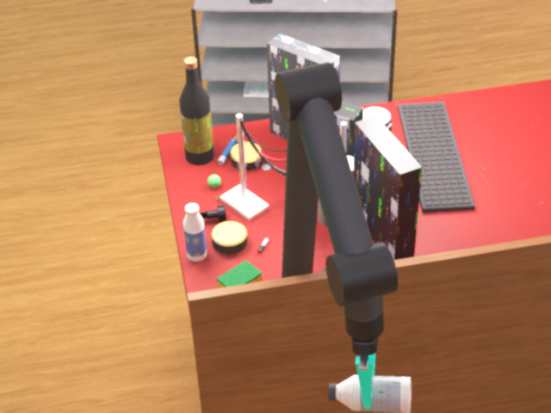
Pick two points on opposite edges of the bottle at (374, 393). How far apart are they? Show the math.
Real size ≈ 14.2 cm
Edge pixels: (328, 391), (410, 395)
Apparent size = sqrt((410 - 328)^2 + (395 - 391)^2) = 82 px
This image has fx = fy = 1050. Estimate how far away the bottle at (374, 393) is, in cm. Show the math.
Distance = focal length * real size / apparent size = 1050 * 14.2 / 82 = 181.8 cm
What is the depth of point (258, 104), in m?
3.872
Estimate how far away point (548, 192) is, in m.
2.609
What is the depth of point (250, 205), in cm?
258.0
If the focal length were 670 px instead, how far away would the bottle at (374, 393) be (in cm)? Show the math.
Distance = focal length * real size / apparent size = 670 * 14.2 / 82 = 116.0 cm
